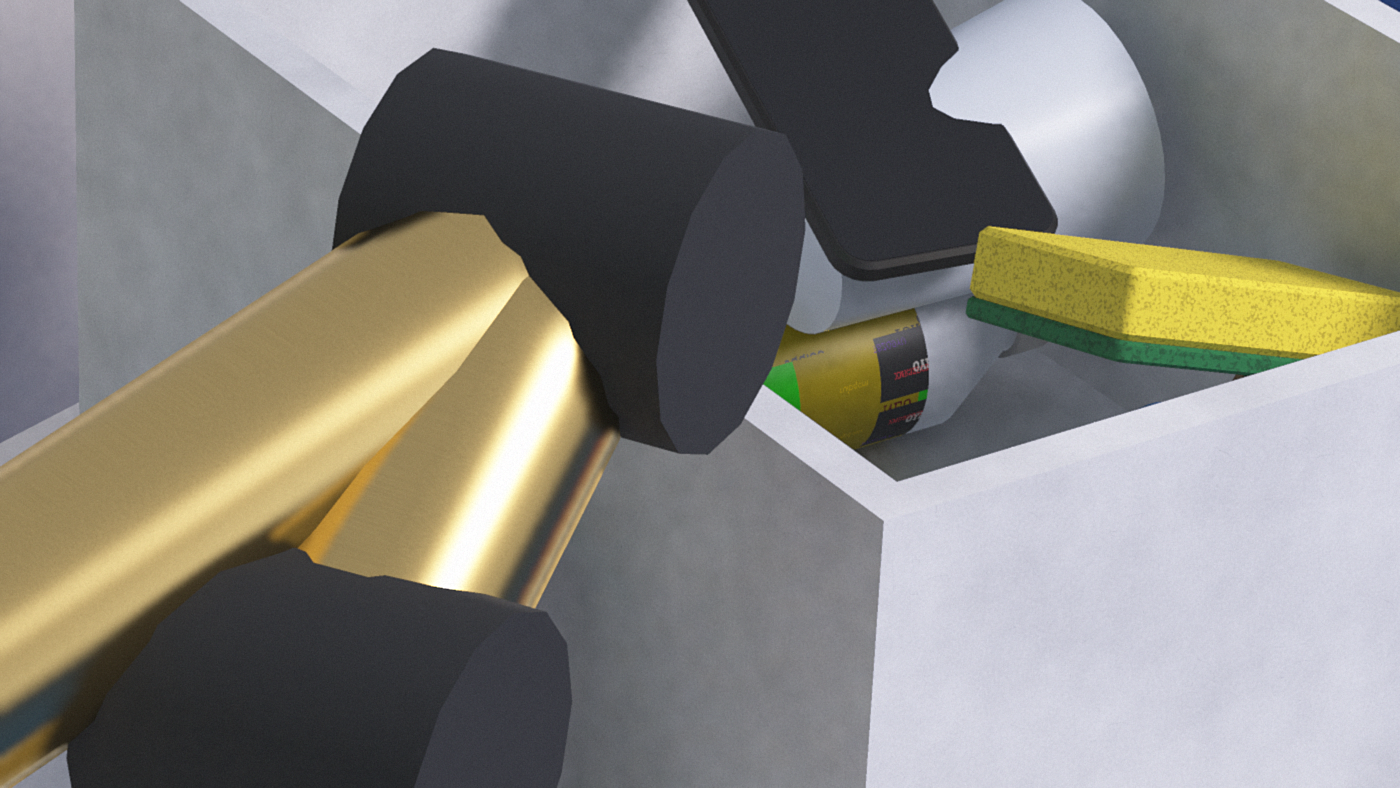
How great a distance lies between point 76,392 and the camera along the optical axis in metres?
2.016

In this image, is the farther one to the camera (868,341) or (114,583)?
(868,341)

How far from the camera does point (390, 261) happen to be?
1156mm

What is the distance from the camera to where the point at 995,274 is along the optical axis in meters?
1.513

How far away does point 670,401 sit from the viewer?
1163 mm

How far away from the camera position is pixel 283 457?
3.706 feet

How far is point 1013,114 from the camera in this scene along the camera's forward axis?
159.1 cm

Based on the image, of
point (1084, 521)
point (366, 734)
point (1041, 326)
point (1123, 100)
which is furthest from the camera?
point (1123, 100)

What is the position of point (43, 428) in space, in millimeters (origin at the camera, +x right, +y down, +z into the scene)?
(-199, 10, 1655)

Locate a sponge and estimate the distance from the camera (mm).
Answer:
(1170,302), 1472 mm

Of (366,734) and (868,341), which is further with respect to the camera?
(868,341)

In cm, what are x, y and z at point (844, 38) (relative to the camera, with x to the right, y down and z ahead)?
(4.2, -10.4, 159.9)

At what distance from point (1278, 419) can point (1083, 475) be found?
0.061 meters

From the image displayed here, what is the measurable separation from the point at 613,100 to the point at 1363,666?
32.5 centimetres

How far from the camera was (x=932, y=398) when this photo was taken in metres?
1.641

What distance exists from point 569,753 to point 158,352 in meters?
0.223

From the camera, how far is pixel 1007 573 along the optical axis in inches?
51.78

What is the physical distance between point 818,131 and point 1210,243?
0.449 ft
